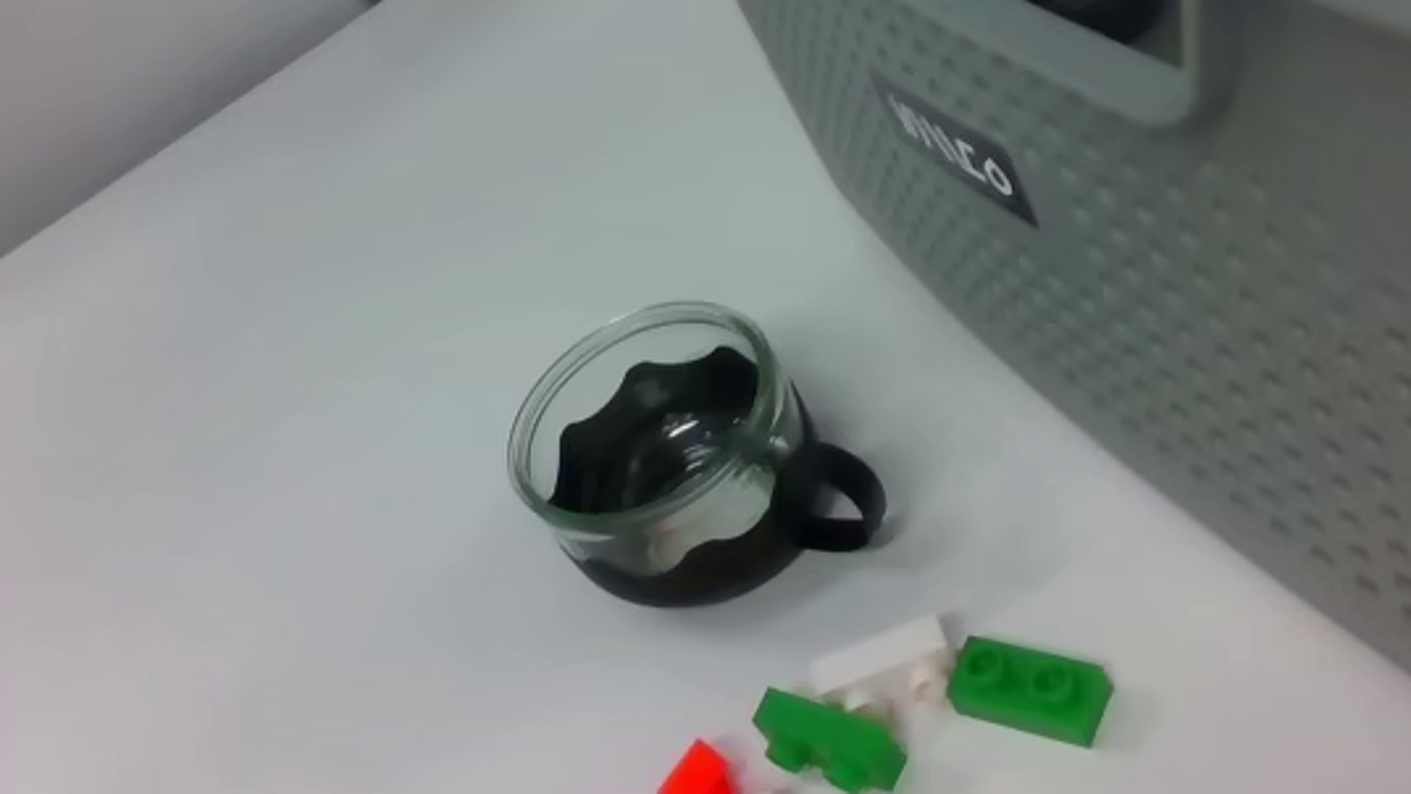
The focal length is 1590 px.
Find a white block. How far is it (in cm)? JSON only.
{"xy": [889, 674], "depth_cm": 36.0}
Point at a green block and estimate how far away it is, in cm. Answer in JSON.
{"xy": [1028, 690], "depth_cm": 34.5}
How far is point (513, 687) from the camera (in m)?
0.425
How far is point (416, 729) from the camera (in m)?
0.430
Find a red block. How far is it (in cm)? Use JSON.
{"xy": [694, 792], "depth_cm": 36.2}
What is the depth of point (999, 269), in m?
0.359
